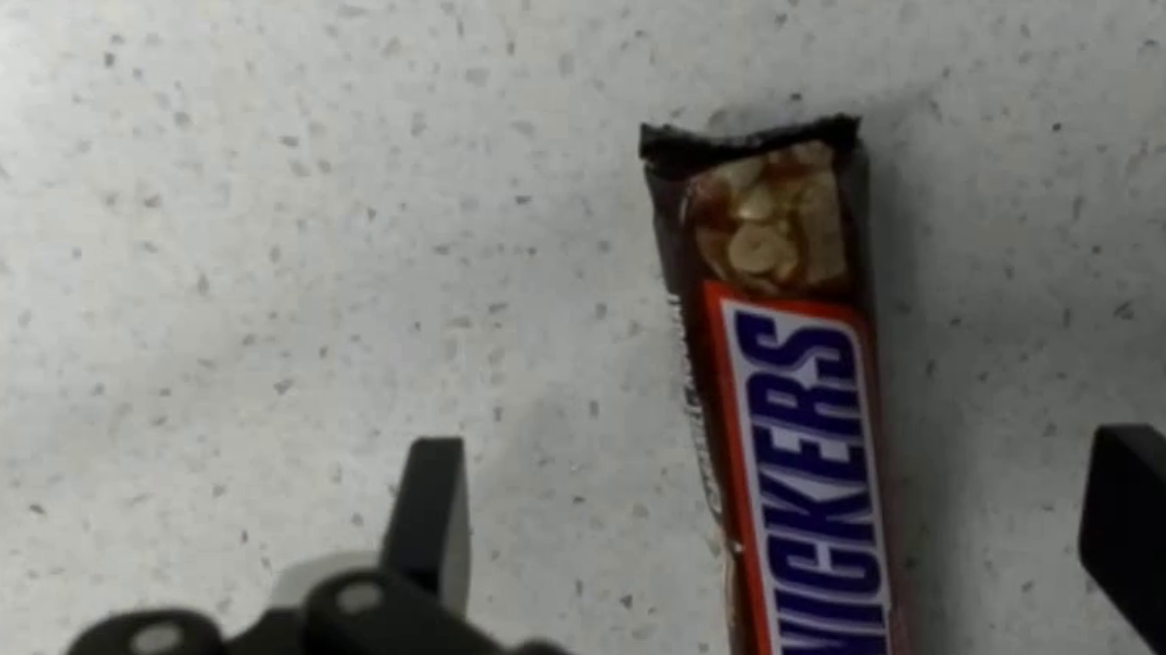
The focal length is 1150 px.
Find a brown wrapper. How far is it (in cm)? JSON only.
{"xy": [762, 196], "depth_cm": 17.1}
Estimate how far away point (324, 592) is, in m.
0.113
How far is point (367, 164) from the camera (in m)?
0.191
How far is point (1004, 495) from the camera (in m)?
0.204
